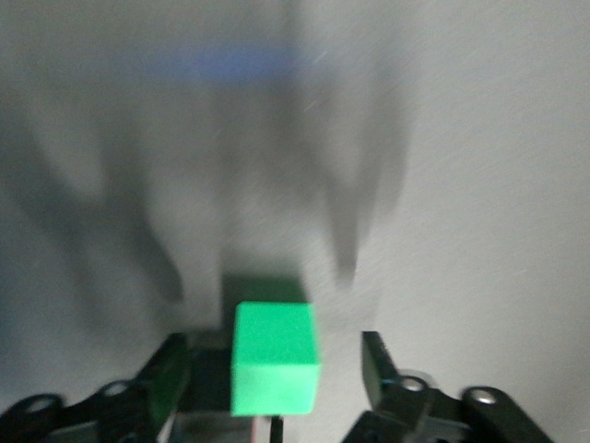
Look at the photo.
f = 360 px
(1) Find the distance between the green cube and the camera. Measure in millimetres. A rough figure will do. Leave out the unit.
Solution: 136
